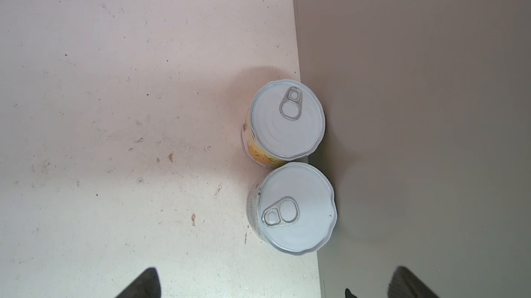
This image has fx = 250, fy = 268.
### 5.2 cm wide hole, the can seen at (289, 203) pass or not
No

